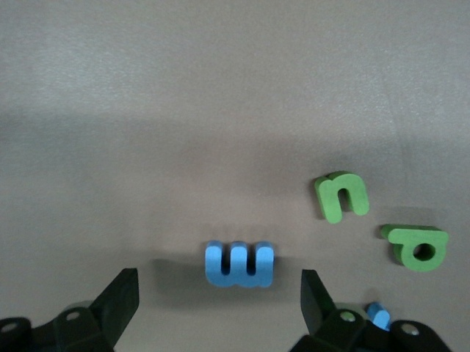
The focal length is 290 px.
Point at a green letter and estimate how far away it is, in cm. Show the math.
Location: (330, 185)
Endpoints: (320, 202), (365, 189)
Size in pixels = sqrt((365 - 320)^2 + (202 - 189)^2) = 47 px
Physical size ≈ 2.3 cm
Distance from the camera = focal length * physical size / size in pixels = 290 * 2.3 / 47 = 14.2 cm
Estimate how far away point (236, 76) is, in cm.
13.9
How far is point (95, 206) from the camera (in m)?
0.152
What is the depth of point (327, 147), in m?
0.146
